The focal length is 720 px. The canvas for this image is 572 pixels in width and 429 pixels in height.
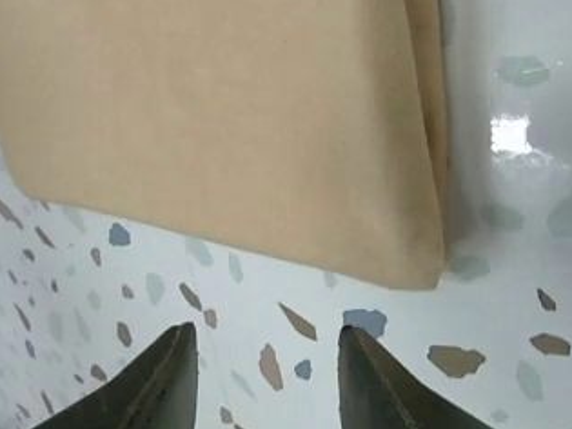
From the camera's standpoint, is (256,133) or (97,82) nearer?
(256,133)

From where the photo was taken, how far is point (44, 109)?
28.4 centimetres

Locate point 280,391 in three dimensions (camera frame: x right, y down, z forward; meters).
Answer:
(-0.002, 0.068, 0.270)

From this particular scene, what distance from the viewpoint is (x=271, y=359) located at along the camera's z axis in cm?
26.6

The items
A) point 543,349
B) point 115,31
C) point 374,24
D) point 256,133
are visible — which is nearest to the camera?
point 374,24

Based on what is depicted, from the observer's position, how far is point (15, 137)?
0.308 metres

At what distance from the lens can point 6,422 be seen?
0.574 meters

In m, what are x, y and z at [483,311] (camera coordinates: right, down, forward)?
(0.052, 0.026, 0.188)

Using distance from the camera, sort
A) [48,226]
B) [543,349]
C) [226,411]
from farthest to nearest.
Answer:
[48,226]
[226,411]
[543,349]

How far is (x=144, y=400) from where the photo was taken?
0.099 m

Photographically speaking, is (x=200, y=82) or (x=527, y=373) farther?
(x=200, y=82)

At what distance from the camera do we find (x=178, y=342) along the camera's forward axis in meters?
0.130

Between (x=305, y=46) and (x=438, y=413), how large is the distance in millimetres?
108

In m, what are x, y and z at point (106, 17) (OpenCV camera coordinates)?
(-0.059, -0.064, 0.234)

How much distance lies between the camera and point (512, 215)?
17.2 centimetres

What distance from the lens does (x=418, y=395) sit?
0.102 metres

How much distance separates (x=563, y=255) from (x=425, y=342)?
5.5 centimetres

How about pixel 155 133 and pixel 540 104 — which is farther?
pixel 155 133

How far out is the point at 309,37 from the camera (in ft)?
0.575

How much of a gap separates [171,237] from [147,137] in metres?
0.052

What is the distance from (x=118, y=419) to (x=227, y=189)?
0.138 m

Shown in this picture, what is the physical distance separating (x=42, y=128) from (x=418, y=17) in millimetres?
181
